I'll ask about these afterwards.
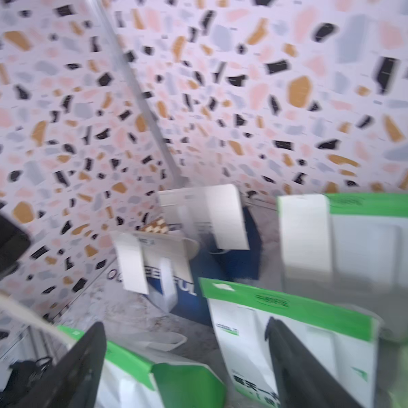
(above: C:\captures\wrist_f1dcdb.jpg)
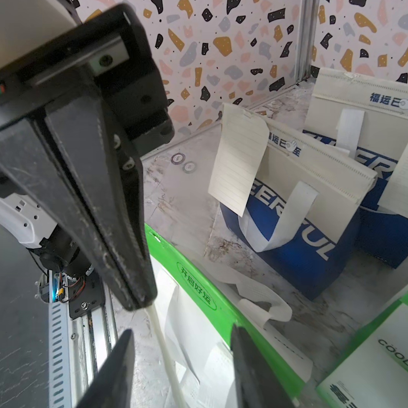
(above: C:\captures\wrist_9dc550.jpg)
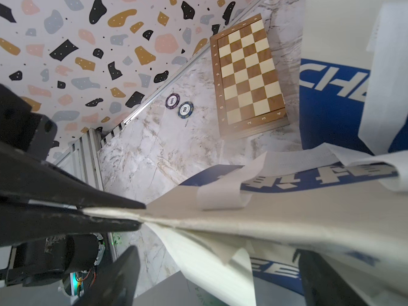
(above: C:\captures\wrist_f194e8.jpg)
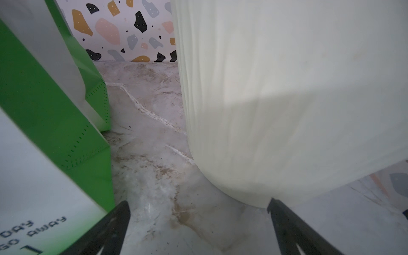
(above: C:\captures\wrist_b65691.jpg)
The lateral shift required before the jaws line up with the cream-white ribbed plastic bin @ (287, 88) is 4 centimeters right.
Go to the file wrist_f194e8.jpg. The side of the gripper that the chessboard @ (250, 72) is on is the right.
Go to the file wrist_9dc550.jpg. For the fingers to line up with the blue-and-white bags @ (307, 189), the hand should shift 13 centimeters right.
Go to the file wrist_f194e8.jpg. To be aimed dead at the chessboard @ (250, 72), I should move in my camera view up.
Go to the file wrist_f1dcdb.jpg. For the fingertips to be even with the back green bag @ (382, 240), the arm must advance 21 centimeters.
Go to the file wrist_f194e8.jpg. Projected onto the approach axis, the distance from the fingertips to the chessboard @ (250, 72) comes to 33 centimeters.
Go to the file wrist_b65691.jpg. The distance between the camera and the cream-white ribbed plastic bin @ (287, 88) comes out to 6 centimeters.
